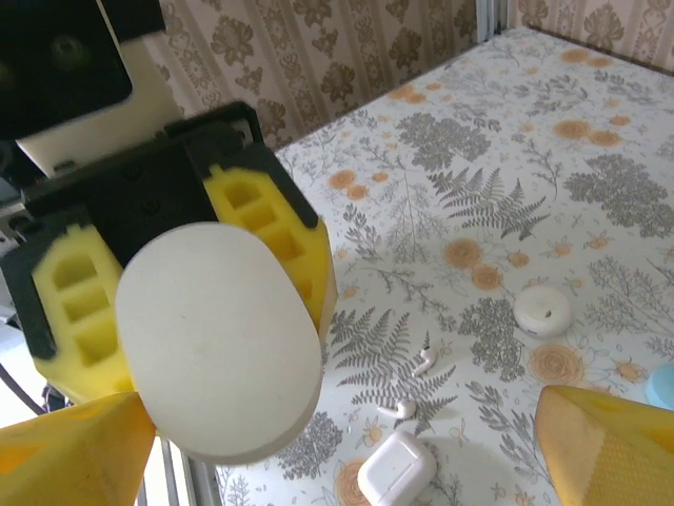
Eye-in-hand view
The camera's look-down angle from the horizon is 47 degrees.
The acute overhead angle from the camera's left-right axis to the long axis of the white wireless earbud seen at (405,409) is 3 degrees.
